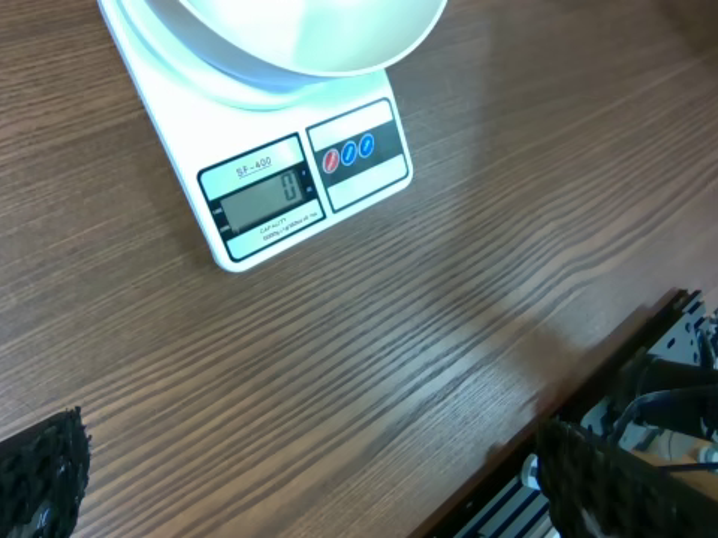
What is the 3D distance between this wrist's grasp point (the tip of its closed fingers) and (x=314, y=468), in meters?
0.247

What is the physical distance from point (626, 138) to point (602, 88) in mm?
58

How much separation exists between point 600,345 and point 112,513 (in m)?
0.439

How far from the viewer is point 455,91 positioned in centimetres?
37.8

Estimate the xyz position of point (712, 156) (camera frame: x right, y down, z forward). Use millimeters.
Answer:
(413, -132, 595)

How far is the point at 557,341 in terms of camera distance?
17.78 inches

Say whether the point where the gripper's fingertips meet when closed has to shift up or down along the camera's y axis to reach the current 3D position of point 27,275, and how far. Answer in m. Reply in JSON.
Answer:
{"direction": "up", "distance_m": 0.031}

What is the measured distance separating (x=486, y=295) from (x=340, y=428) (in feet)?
0.531

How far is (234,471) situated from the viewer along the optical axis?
290 millimetres

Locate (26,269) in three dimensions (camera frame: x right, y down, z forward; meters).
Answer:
(-0.166, 0.000, 0.228)

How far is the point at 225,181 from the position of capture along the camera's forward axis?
26.1 cm

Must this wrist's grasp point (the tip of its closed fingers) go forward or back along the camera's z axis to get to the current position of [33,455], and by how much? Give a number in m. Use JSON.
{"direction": "back", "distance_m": 0.020}

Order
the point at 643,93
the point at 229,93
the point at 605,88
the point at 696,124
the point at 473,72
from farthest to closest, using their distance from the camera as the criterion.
the point at 696,124
the point at 643,93
the point at 605,88
the point at 473,72
the point at 229,93

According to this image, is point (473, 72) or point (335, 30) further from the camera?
point (473, 72)

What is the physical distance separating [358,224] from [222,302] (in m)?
0.107

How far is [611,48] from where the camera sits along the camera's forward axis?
1.589ft

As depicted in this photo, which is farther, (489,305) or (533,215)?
(533,215)

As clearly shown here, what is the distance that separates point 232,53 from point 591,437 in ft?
0.594

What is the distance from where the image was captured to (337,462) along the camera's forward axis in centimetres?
32.9

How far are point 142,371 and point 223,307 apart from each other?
0.057 meters

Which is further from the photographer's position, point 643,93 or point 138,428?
point 643,93

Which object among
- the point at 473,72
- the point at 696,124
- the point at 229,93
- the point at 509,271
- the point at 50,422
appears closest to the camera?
the point at 50,422

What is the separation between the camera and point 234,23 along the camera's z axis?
0.273m

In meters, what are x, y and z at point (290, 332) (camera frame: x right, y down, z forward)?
(-0.044, 0.041, 0.308)

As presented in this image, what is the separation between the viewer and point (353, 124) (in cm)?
30.6

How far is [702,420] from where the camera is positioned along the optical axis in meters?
0.417

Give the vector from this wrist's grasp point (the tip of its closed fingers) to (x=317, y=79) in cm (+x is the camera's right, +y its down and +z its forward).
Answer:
(-1.0, -11.5, 11.1)
